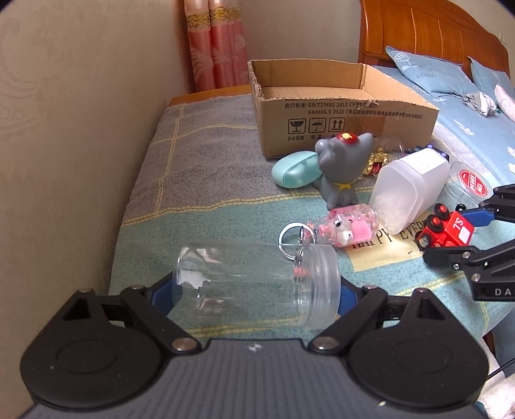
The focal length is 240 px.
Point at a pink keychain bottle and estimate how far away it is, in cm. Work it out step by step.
Pixel: (348, 226)
Edges: (338, 207), (349, 246)
Span in pixels = sqrt((349 - 338)^2 + (246 - 207)^2) = 41 px
Actual span: about 3.3 cm
Depth = focal length * actual span / span in pixels = 240 * 3.3 / 41 = 19.3 cm
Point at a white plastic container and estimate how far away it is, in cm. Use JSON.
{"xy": [409, 190], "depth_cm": 16.4}
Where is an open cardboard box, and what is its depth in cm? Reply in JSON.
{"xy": [338, 106], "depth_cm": 23.3}
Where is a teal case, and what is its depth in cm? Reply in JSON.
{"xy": [294, 174], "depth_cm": 23.3}
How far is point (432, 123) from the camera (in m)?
0.247
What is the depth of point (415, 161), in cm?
17.4
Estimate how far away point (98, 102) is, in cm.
21.0
